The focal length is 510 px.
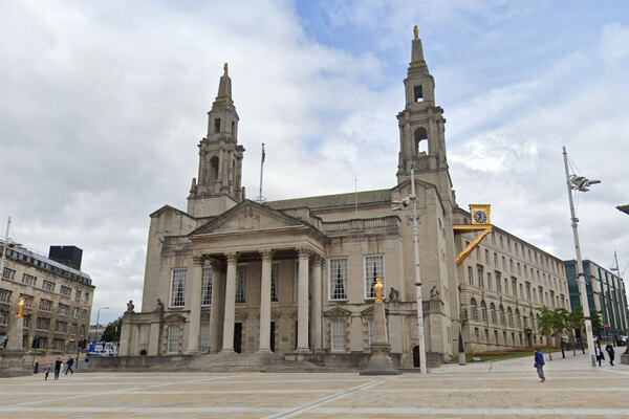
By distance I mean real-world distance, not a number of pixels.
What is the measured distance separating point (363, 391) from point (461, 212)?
4741 cm

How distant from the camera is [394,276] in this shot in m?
42.0

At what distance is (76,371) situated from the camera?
40750mm

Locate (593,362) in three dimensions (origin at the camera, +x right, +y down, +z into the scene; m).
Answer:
(14.49, 7.97, 26.61)

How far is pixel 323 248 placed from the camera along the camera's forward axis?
4353 centimetres

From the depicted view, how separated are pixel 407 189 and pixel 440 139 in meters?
12.4

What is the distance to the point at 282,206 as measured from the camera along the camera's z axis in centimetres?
5862

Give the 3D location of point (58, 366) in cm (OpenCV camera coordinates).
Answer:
(-1619, 990, 3241)

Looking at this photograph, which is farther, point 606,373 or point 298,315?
point 298,315

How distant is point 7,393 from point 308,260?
24.1 meters

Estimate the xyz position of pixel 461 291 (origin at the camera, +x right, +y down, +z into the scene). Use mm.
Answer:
(17336, 9686, 60375)

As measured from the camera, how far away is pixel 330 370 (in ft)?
105

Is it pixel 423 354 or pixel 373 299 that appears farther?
pixel 373 299

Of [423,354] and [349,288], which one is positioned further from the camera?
[349,288]

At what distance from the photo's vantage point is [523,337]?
7312cm

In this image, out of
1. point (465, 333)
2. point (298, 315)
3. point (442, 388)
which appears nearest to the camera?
point (442, 388)

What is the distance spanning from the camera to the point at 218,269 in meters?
44.7

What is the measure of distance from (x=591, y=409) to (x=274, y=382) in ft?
49.0

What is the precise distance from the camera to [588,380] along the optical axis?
1955cm

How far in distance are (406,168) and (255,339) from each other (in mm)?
24476

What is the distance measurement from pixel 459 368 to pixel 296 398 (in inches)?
860

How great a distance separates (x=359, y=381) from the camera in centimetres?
2234

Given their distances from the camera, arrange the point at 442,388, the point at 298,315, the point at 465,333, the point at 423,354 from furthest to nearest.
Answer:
the point at 465,333
the point at 298,315
the point at 423,354
the point at 442,388
